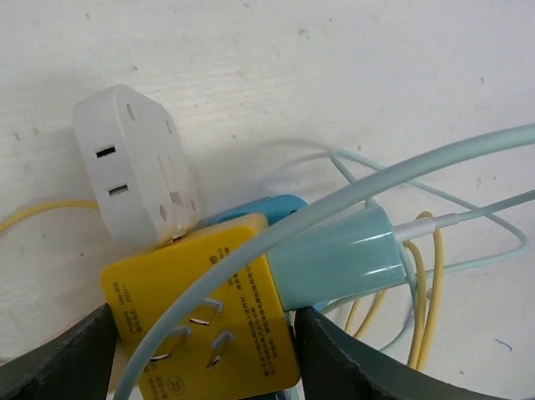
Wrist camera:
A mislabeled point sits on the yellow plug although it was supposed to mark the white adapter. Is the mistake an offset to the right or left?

right

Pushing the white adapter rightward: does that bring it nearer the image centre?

yes

